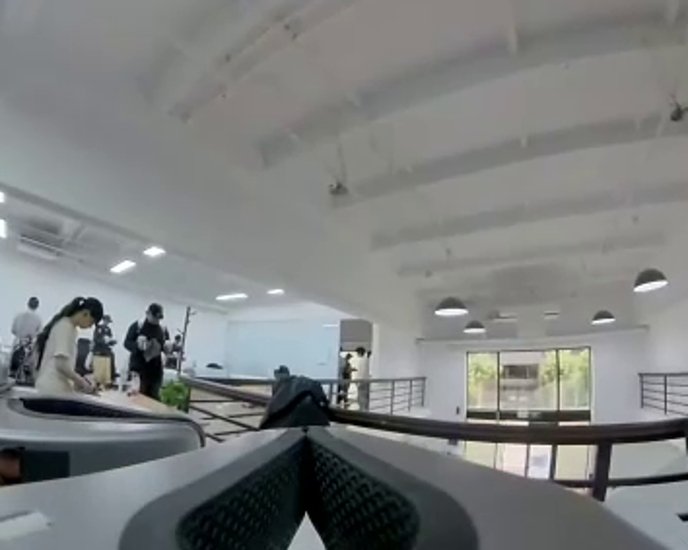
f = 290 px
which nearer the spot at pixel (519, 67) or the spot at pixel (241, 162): spot at pixel (519, 67)
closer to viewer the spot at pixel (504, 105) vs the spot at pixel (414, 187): spot at pixel (504, 105)
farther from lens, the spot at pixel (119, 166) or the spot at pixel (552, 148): spot at pixel (552, 148)
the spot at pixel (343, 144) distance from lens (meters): 3.13
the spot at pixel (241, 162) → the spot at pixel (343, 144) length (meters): 1.15
